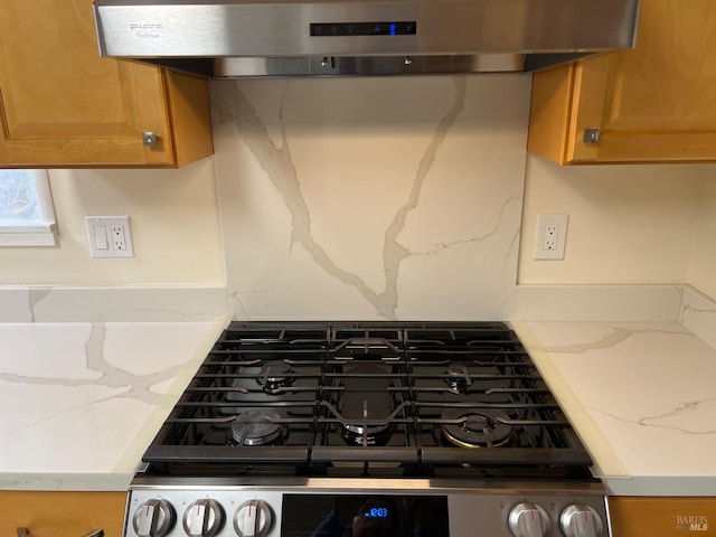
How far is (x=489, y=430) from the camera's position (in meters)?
1.00

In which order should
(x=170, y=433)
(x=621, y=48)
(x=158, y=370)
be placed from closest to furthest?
(x=621, y=48)
(x=170, y=433)
(x=158, y=370)

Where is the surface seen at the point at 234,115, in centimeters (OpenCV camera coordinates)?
(-31, -39, 136)

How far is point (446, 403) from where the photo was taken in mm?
1090

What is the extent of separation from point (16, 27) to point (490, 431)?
1.19m

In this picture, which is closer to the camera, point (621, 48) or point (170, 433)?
point (621, 48)

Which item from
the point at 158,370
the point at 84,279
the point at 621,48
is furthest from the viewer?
the point at 84,279

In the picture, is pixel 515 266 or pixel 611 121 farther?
pixel 515 266

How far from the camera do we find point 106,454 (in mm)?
946

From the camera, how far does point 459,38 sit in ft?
2.76

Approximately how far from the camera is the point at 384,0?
0.81 meters

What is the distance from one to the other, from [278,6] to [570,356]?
0.99 m

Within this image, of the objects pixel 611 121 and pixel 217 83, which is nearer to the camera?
pixel 611 121

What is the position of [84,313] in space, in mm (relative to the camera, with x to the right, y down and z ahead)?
(-763, 126, 1494)

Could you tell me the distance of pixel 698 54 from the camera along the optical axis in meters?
0.99

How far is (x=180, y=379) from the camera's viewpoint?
46.8 inches

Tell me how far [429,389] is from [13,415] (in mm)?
832

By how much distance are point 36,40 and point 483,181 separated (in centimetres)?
104

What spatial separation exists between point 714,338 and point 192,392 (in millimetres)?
1246

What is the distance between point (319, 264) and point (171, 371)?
1.53 feet

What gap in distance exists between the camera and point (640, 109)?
3.37 feet

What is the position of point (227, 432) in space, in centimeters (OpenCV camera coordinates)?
(-25, 32, 104)

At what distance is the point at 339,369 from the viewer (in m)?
1.25
